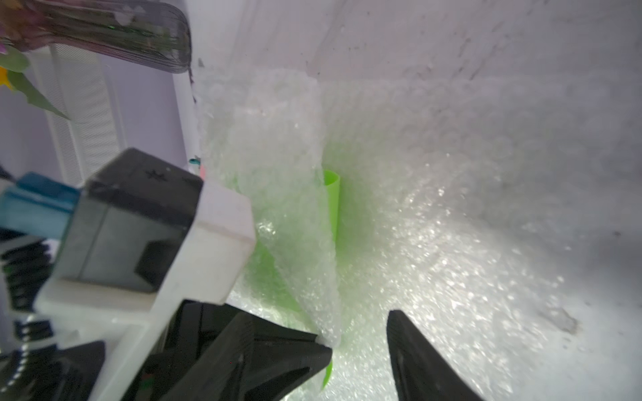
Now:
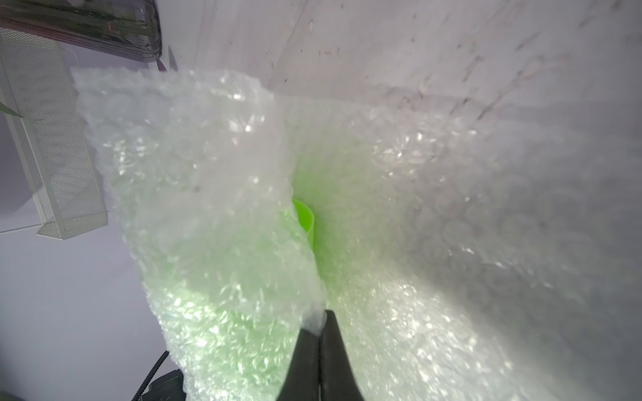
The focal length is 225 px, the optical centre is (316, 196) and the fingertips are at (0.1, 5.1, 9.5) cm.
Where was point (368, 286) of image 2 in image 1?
[390, 226]
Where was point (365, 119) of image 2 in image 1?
[387, 91]
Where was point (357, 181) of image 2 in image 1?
[379, 140]
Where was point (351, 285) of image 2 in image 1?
[375, 230]
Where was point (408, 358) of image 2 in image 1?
[425, 276]
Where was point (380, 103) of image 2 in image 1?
[399, 78]
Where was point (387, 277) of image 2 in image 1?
[405, 214]
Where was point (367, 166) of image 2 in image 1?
[388, 126]
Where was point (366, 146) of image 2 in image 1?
[388, 111]
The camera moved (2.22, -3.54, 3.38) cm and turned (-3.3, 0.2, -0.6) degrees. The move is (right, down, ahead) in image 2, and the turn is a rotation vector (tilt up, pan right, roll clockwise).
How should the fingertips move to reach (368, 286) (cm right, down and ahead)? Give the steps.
Same point in image 1: (390, 226)
Lens distortion: small
Without the rotation = (390, 226) rotated by (3.3, -0.2, 0.6) degrees = (388, 214)
Disparity in y = 214 - 286 = -72 px
Pixels from centre = 214 - 196 = 18 px
Depth = (focal length * move down - pixels from centre * move ahead) / disparity = (225 * (-3.54) - 18 * 3.38) / (-72) = (-796.5 - 60.84) / (-72) = -857.34 / (-72) = 11.9 cm
Right of the camera: about 2.7 cm
Down from the camera: about 4.4 cm
Offset = (right, down, depth) - fingertips = (2.7, 4.4, 11.9) - (0.1, 5.1, 9.5) = (2.6, -0.7, 2.4) cm
If I closed now, would that point be between the fingertips? no
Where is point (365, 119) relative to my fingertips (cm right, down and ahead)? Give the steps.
Same point in image 1: (387, 91)
Lens distortion: small, but non-square pixels can throw off triangulation
Depth by eye: about 10.4 cm
Right of the camera: about 2.2 cm
Down from the camera: about -3.3 cm
Offset = (right, down, depth) - fingertips = (2.2, -3.3, 10.4) - (0.1, 5.1, 9.5) = (2.1, -8.4, 0.9) cm
If I closed now, would that point be between the fingertips? no
